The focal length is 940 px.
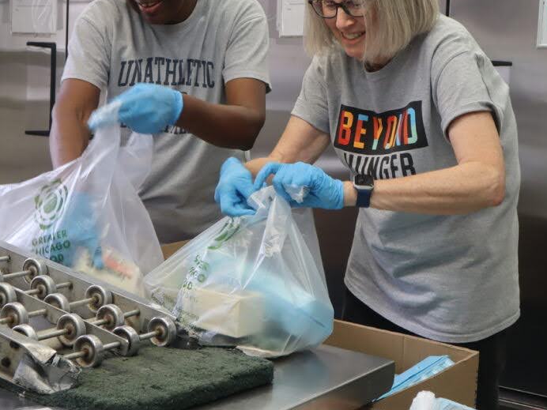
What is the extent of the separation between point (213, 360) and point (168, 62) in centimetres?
95

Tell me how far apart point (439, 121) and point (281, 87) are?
1345 millimetres

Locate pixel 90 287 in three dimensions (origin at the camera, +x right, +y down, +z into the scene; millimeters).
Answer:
(-242, 109, 1243)

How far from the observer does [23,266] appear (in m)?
1.31

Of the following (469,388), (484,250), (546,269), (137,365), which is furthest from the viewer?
(546,269)

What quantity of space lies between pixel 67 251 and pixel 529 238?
1509 mm

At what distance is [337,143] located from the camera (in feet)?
5.72

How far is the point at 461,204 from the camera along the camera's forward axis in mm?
1466

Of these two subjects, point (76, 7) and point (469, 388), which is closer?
point (469, 388)

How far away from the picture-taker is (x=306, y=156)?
184 cm

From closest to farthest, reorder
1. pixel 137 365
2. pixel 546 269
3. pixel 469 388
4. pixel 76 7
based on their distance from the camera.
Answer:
pixel 137 365 → pixel 469 388 → pixel 546 269 → pixel 76 7

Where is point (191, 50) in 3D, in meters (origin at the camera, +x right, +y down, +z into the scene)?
(-0.17, -0.32, 1.93)

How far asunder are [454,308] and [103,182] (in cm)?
63

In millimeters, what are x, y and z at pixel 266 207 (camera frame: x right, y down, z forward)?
(-10, 3, 1391)

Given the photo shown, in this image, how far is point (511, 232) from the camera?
5.54 ft

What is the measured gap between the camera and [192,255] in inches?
54.2

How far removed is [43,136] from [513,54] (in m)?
1.71

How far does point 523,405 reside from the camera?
8.61 ft

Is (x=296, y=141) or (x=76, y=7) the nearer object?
(x=296, y=141)

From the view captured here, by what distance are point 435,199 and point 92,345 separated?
0.63 metres

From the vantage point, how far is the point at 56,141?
6.17ft

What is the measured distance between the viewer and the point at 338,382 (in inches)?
46.3

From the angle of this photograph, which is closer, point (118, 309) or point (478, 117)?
point (118, 309)
